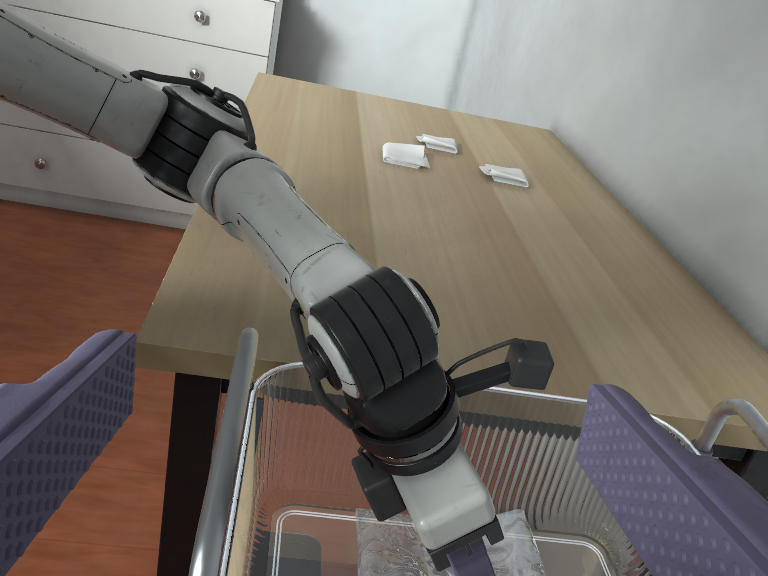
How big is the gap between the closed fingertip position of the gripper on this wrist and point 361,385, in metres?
0.179

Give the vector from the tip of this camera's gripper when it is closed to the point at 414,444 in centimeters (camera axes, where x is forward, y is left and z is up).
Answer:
(21.3, -2.4, -6.0)

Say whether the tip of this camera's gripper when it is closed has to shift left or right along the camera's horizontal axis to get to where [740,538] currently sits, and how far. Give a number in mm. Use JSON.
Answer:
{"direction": "right", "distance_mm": 71}

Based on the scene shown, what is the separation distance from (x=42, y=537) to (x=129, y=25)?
1.506 metres

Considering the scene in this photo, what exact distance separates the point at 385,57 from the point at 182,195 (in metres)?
2.218

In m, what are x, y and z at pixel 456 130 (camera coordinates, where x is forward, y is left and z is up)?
(1.427, -0.144, 0.314)

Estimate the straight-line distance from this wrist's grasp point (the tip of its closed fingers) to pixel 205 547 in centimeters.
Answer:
16.8

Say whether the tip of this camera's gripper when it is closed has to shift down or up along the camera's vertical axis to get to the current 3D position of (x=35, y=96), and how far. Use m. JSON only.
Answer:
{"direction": "up", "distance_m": 0.169}

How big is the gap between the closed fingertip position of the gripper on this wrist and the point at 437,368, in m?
0.219

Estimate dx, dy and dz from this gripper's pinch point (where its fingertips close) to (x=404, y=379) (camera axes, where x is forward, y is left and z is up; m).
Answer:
(0.209, -0.018, -0.022)

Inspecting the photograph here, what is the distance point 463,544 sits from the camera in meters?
0.431

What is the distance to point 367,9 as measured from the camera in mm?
2581

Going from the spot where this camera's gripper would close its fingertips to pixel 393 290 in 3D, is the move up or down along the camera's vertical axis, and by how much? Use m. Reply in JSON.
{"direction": "up", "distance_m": 0.030}

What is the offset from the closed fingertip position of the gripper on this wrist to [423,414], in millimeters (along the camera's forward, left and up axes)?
(211, -29, -42)

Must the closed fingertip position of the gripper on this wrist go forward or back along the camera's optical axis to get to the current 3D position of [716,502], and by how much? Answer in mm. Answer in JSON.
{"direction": "back", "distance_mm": 64}

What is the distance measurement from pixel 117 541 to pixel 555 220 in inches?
37.45

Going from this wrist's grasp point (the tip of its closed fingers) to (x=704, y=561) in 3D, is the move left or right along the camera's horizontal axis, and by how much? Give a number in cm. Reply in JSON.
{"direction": "right", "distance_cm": 6.7}

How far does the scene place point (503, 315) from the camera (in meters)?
0.752

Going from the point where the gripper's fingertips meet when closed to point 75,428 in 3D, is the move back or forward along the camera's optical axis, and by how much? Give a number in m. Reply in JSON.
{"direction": "back", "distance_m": 0.050}

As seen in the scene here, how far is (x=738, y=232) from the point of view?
896 mm
